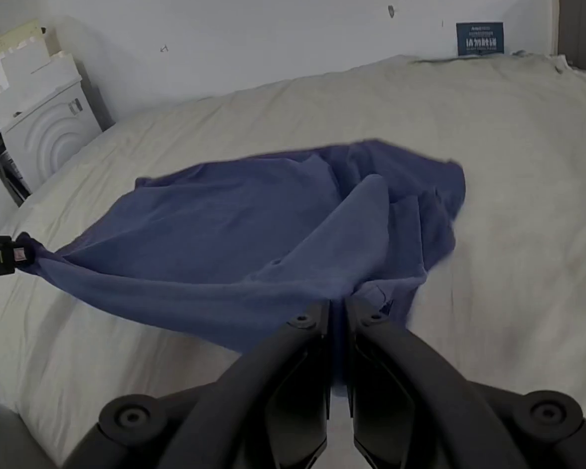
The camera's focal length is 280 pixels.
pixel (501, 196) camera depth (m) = 0.268
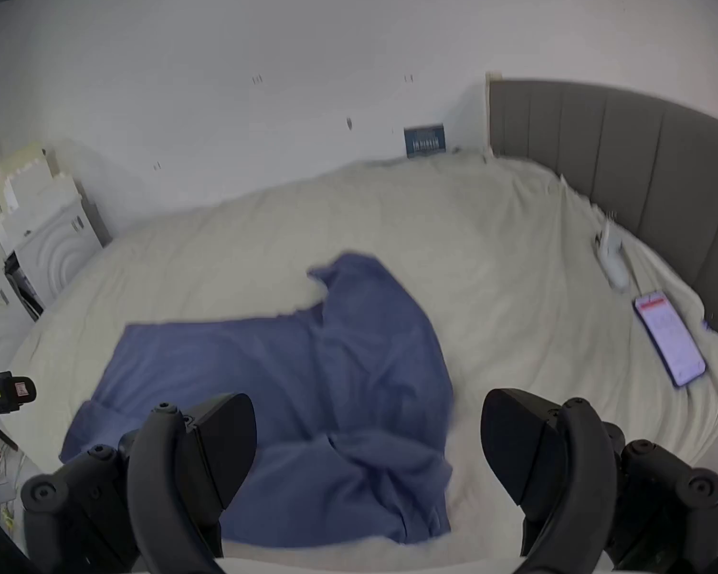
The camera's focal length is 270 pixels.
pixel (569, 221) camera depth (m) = 0.431
